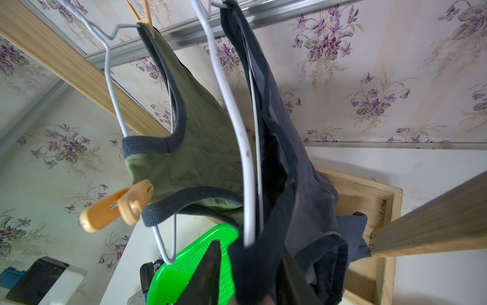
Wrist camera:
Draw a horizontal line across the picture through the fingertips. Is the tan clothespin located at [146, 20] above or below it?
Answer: above
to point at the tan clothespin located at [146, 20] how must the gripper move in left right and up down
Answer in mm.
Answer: left 170, up 143
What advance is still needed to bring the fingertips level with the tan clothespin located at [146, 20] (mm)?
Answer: 285
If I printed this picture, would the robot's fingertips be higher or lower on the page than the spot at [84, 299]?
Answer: higher
